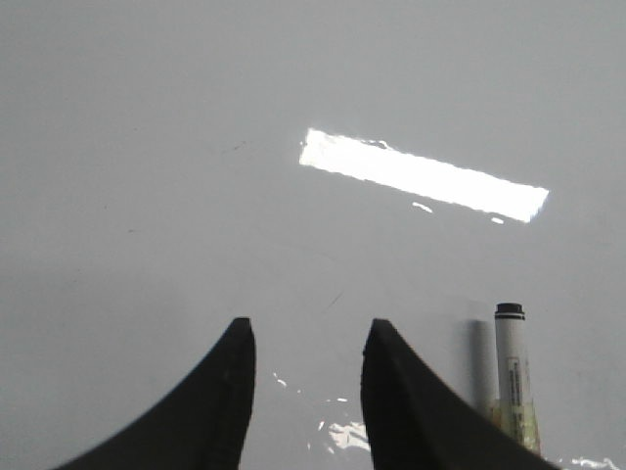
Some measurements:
Looking at the image, does the marker at (x=514, y=372) sit to the right of the end effector? Answer in JSON.

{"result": true}

What is the forward (approach-axis) distance from the jaw tips to the marker at (x=514, y=372)? (in metres) Answer in JSON.

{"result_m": 0.106}

